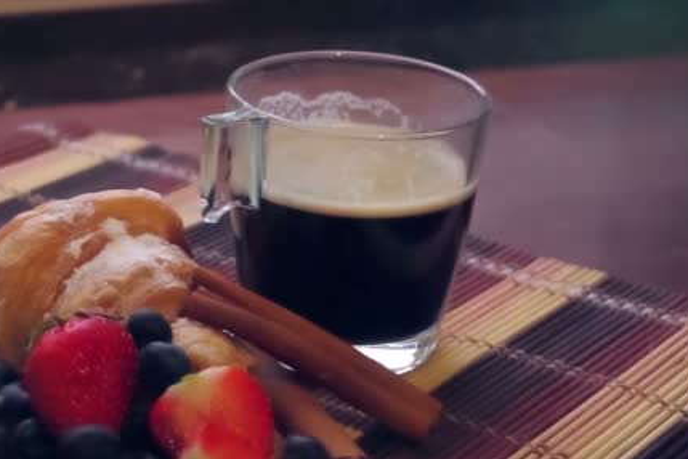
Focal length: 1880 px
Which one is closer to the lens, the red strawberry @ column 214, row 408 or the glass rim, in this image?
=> The red strawberry.
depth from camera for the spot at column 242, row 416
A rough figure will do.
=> 434 millimeters.
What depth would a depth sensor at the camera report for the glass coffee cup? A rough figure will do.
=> 472 millimeters.
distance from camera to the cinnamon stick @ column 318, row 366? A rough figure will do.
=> 462 millimeters.
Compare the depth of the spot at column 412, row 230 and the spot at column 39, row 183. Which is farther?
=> The spot at column 39, row 183.
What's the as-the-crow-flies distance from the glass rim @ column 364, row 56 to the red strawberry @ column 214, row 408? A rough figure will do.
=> 128 millimeters.
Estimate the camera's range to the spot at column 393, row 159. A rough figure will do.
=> 473 millimeters.
